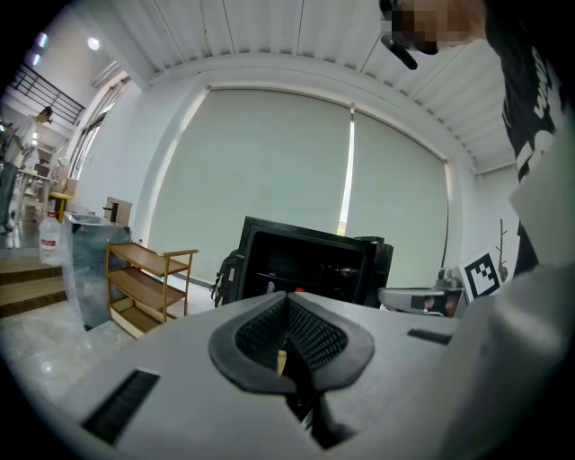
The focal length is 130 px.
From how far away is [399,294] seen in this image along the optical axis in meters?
0.14

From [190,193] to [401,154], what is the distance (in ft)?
7.78

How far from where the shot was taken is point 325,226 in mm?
1155

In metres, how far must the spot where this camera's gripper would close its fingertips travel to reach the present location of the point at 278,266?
0.56

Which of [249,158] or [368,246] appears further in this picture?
[249,158]

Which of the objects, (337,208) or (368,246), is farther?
(337,208)

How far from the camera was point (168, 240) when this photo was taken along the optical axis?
1.05 meters

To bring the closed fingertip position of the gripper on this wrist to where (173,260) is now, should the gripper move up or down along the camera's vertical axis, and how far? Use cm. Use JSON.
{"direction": "down", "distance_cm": 19.3}

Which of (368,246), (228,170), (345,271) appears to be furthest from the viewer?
(228,170)

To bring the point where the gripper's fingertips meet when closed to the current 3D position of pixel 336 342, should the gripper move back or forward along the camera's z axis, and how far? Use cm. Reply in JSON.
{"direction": "back", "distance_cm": 5.2}

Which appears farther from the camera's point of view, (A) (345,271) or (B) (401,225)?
(B) (401,225)

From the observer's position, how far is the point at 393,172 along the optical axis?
4.021 feet

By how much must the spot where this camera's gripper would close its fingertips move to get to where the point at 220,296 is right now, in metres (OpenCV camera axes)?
(-0.471, 0.411, 0.708)

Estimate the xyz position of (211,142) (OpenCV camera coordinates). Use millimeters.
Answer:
(-771, -868, 1125)

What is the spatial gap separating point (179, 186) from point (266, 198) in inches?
34.74

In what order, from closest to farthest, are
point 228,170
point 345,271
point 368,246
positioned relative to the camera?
point 368,246, point 345,271, point 228,170

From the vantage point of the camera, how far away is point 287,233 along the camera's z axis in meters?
0.36

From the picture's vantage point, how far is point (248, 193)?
113.1cm

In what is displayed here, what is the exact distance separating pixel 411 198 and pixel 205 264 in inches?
89.80

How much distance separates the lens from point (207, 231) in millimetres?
1091

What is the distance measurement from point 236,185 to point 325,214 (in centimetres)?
82.4

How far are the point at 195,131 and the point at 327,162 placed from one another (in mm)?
1443

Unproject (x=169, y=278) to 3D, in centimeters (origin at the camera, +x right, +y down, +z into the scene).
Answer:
(-119.0, 49.9, 105.8)

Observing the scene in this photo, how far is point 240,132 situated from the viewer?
3.782 feet

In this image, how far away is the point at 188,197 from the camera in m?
1.08

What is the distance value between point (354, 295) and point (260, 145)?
4.422 feet

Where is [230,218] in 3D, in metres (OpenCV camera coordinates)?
(-0.496, -0.083, 1.112)
